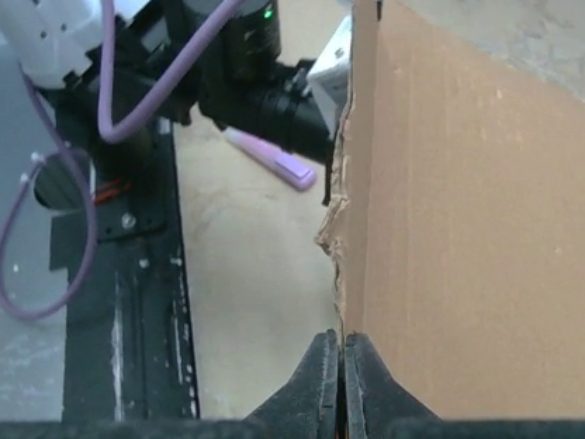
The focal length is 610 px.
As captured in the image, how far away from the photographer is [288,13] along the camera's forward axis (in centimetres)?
78.2

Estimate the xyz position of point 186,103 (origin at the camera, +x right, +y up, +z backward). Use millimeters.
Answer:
(-74, 82, -442)

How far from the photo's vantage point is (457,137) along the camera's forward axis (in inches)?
10.70

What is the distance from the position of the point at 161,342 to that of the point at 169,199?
0.511ft

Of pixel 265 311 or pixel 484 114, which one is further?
pixel 265 311

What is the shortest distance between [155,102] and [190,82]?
0.037m

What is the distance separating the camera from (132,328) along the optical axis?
0.565 m

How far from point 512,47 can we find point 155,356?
1.674ft

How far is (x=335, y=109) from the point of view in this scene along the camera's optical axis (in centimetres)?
35.4

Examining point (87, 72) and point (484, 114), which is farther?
point (87, 72)

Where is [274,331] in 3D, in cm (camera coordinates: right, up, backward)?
(-1.4, -9.8, -54.3)

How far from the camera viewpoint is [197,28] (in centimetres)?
37.2

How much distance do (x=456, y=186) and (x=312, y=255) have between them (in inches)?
13.00

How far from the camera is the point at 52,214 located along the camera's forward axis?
65.2 cm

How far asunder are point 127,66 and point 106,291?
23.8 centimetres

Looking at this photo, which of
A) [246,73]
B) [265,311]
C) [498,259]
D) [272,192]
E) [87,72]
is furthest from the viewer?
[272,192]

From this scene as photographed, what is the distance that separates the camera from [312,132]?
40.5 centimetres

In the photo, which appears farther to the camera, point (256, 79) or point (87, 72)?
point (87, 72)

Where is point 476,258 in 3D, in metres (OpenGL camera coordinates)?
(0.074, -0.015, -0.239)

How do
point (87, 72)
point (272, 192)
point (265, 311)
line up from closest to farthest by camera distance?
point (87, 72)
point (265, 311)
point (272, 192)

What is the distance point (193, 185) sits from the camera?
0.651 m

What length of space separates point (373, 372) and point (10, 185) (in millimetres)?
660

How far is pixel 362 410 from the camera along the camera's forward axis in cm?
9.2
